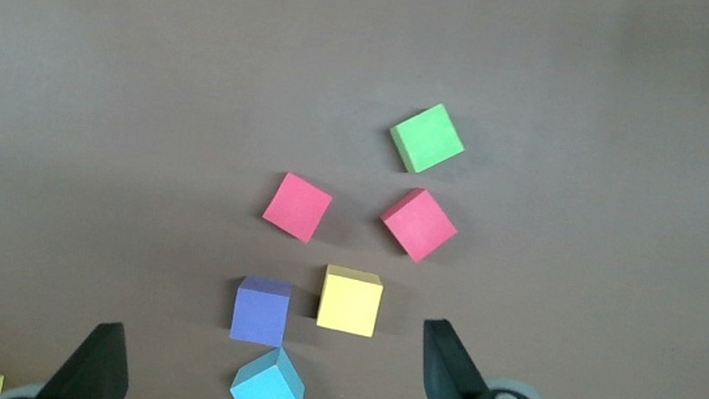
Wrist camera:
Lateral alignment with the pink block at (417, 223): which direction should the gripper move? -> Right
Going by the picture alone, is the pink block at (417, 223) up or down from the yellow block at (351, 297)? One word. -> Up
Is the pink block at (417, 223) located up or down from the laid purple block at (260, 310), as seen in the picture? -> Up
From the camera's view, is my hand to the left of the yellow block at (351, 297)? True or false? -> True
For the pink block at (417, 223), the stationary target, which direction must the laid purple block at (260, 310) be moved horizontally in the image? -> Right
